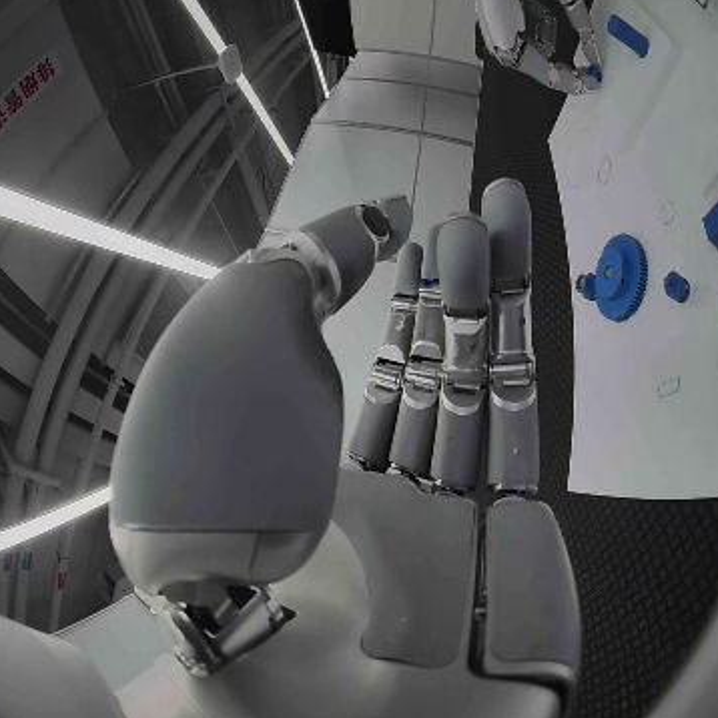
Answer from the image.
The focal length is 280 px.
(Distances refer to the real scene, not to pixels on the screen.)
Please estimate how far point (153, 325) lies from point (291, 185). 163.0cm.
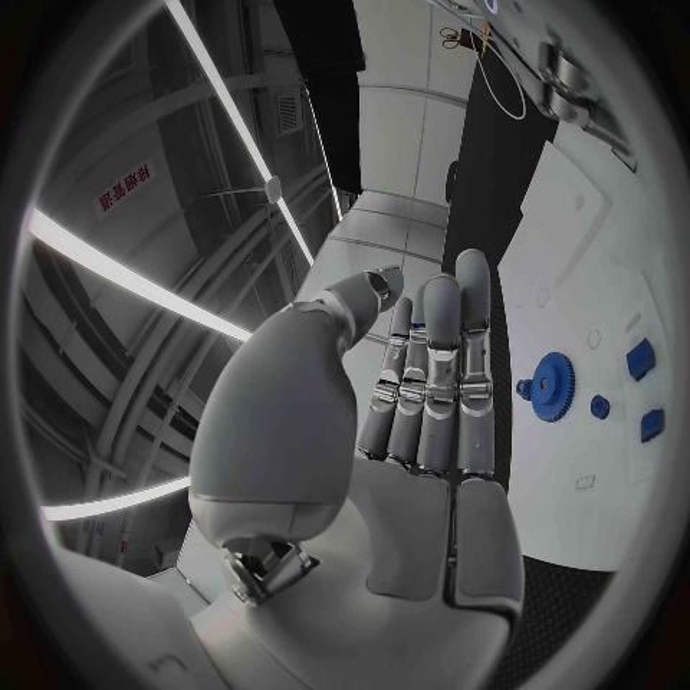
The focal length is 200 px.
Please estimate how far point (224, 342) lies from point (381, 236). 214.1cm.
